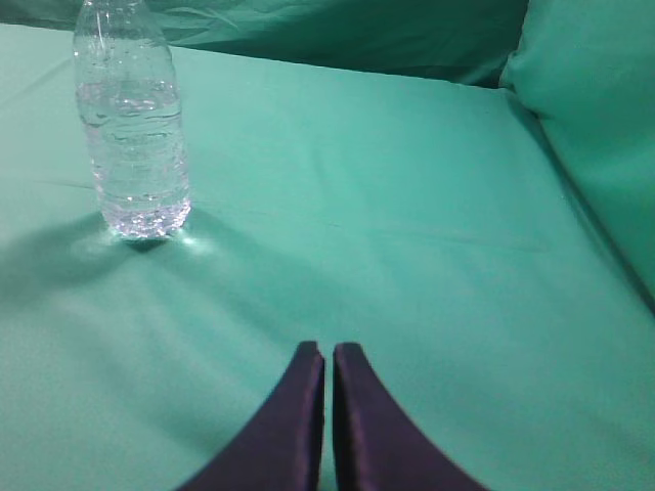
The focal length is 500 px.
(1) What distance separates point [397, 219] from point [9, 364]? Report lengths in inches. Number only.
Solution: 10.8
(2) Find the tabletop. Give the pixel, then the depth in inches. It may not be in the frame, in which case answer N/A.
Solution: [389, 205], 16.6 inches
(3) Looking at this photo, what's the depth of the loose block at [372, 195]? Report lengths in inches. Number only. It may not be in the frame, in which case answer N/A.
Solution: N/A
